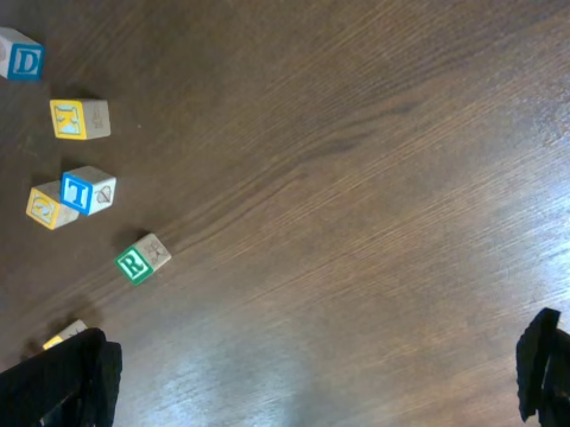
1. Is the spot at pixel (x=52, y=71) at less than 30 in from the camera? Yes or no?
Yes.
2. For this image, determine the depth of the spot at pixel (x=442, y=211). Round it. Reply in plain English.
It's 11 in away.
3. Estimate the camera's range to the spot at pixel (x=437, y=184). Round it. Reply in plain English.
About 11 in from the camera.
